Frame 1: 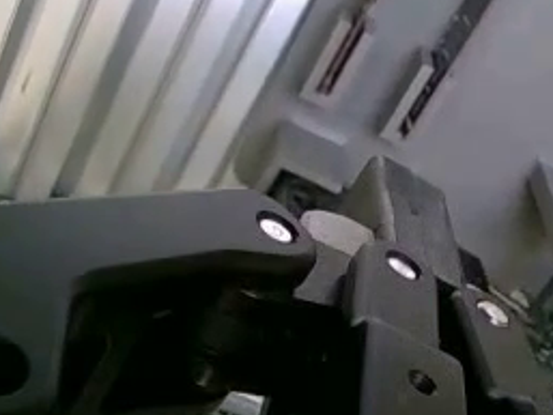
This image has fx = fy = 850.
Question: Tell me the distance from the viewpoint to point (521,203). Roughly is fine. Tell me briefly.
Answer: Around 372 mm.

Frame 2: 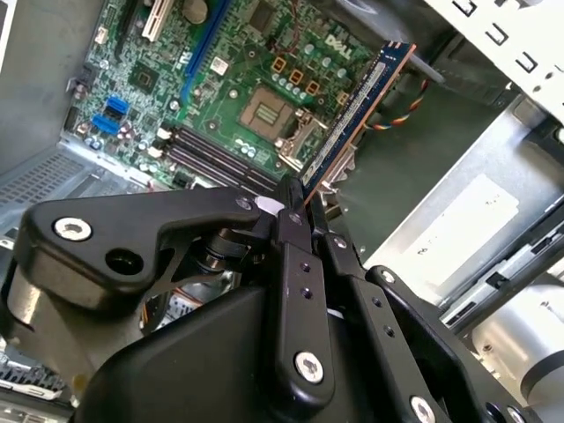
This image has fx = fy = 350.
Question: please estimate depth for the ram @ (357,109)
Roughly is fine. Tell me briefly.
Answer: The ram @ (357,109) sits about 138 mm away.

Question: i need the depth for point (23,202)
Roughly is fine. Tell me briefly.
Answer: 265 mm.

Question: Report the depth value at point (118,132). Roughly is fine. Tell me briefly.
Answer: 334 mm or so.

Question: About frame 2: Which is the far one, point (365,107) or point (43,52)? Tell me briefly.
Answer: I think point (43,52).

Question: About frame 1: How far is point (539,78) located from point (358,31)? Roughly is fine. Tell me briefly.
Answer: I get 80 mm.

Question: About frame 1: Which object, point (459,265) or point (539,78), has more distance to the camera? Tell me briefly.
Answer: Point (539,78), I'd say.

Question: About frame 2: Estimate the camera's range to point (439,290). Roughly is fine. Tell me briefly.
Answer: Roughly 258 mm.

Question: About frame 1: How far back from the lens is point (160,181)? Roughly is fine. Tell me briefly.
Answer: About 392 mm from the camera.

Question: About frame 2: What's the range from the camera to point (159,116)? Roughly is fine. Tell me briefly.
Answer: Roughly 329 mm from the viewpoint.

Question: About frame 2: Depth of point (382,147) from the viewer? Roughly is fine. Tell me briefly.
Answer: Roughly 302 mm.

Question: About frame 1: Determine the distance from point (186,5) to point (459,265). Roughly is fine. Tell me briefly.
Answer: Straight line: 246 mm.

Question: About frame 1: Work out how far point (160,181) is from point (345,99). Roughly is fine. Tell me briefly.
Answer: Around 94 mm, point to point.

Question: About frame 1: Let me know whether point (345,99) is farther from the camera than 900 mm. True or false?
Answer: False

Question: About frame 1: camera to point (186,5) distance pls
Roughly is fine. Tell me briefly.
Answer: Depth: 351 mm.

